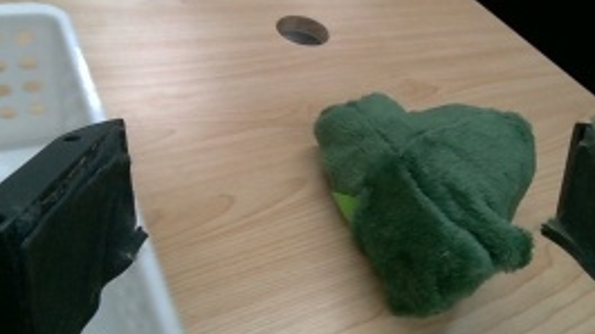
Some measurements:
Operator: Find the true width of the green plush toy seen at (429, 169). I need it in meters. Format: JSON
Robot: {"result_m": 0.110}
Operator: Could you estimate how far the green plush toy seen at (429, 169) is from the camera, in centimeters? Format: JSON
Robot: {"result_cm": 24.6}
